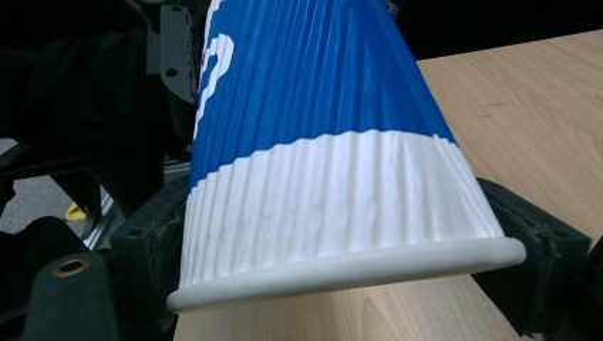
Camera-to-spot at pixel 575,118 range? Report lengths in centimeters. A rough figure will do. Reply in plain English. Looking through the camera, the spot at pixel 575,118 is about 31 centimetres away.
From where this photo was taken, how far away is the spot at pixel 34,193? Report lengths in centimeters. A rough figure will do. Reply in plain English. From the lens, the spot at pixel 34,193 is about 135 centimetres away.
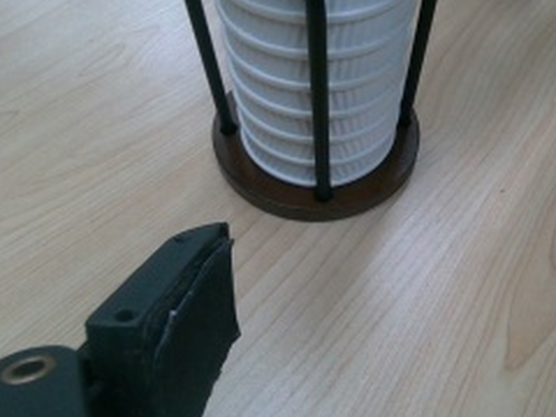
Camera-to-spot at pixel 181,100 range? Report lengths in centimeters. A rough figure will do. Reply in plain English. Looking through the camera, the spot at pixel 181,100 is about 30 centimetres away.
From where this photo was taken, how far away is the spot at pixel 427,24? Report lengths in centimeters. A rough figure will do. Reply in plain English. From the lens, the spot at pixel 427,24 is about 21 centimetres away.
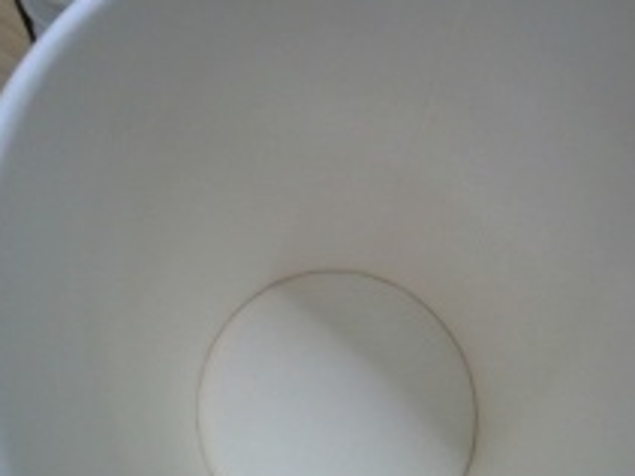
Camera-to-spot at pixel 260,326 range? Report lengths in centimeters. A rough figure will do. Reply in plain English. Looking through the camera, the spot at pixel 260,326 is about 12 centimetres away.
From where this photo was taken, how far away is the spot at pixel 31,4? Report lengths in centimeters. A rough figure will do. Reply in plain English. From the lens, the spot at pixel 31,4 is about 21 centimetres away.
